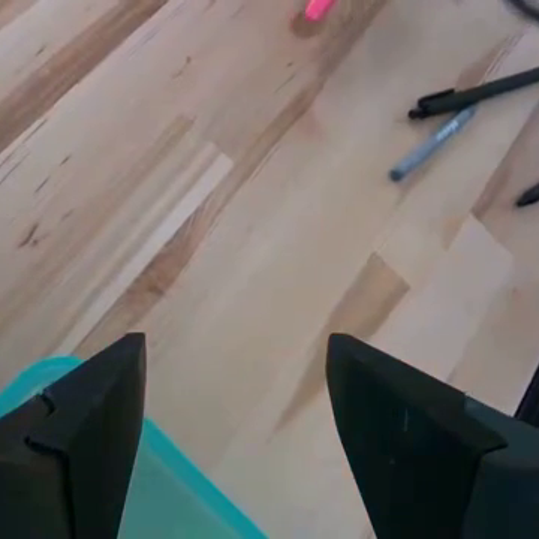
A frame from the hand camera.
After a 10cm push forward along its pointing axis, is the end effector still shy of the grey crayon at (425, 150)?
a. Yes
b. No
a
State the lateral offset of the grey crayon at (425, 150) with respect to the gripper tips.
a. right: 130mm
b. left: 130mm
a
